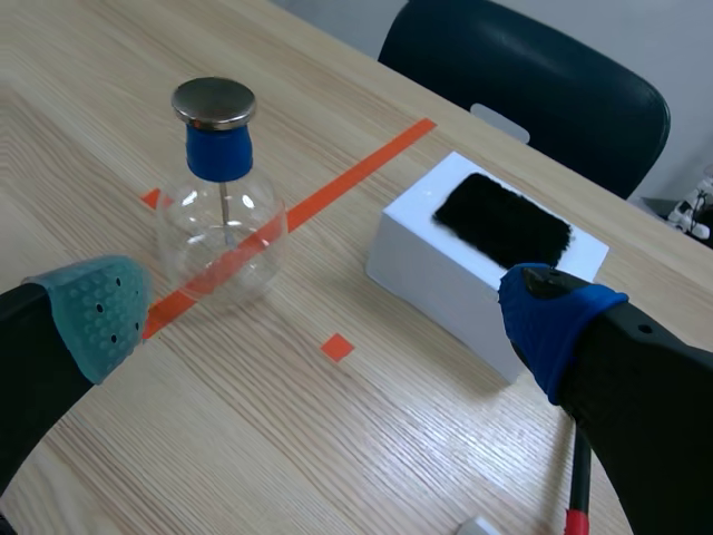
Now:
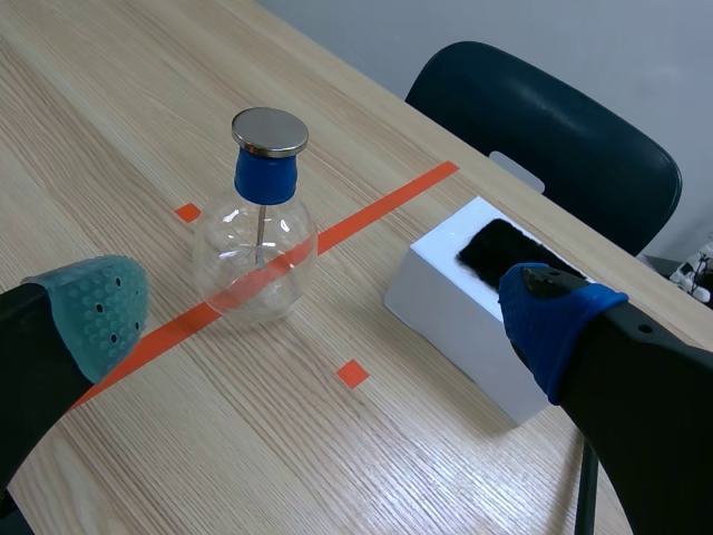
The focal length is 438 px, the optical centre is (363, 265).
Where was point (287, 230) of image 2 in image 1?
[252, 206]
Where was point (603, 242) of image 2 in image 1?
[591, 187]
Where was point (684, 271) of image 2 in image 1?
[682, 209]
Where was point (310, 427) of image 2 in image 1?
[296, 405]
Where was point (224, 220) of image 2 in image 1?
[184, 202]
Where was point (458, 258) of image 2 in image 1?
[434, 217]
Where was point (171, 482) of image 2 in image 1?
[157, 473]
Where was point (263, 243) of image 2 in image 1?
[229, 222]
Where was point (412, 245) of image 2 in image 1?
[386, 209]
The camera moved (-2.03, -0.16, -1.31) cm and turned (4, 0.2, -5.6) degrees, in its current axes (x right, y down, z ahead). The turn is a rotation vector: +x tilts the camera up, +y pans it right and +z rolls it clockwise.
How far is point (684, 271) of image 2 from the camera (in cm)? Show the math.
Match in image 1: (682, 209)
Lens distortion: small
With the camera's turn undone = (682, 209) rotated by (-4, -0.2, 5.6) degrees = (681, 271)
Disparity in x = 681 - 684 = -3 px, too small to triangulate
Depth by eye ≈ 159.4 cm
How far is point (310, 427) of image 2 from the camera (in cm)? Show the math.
Match in image 1: (296, 405)
Lens distortion: small
With the camera's turn undone = (296, 405) rotated by (-4, -0.2, 5.6) degrees = (278, 432)
Disparity in x = 278 - 310 = -32 px
Pixels from centre = 278 - 363 = -85 px
Depth = (focal length × move right - pixels from centre × move ahead) / disparity = (438 × (-2.03) - (-85) × (-1.31)) / (-32) = (-889.14 - 111.35) / (-32) = -1000.49 / (-32) = 31.3 cm
